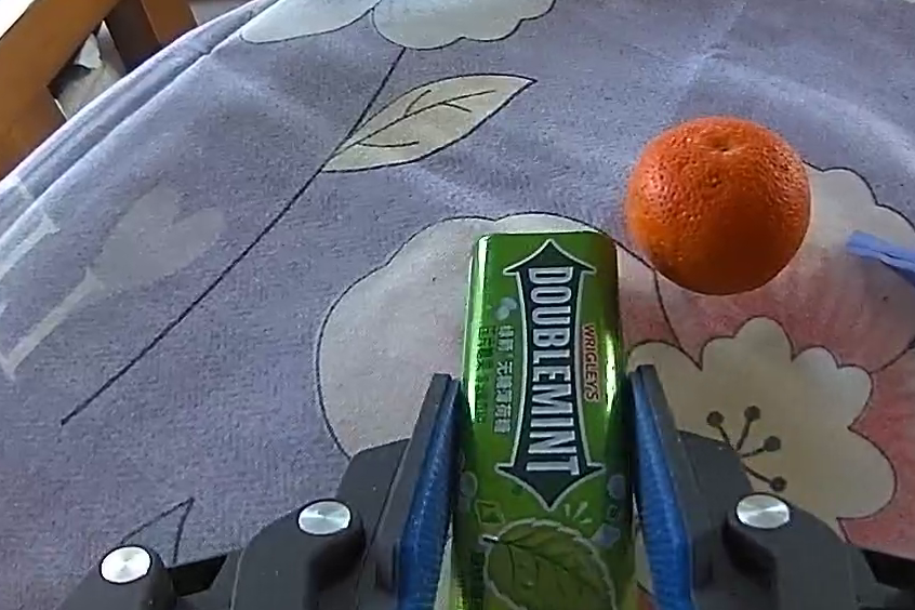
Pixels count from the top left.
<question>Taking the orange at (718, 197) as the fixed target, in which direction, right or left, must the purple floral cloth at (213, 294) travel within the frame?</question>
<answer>right</answer>
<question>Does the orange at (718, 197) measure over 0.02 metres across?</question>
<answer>yes</answer>
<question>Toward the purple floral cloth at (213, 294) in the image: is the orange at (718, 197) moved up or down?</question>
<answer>down</answer>
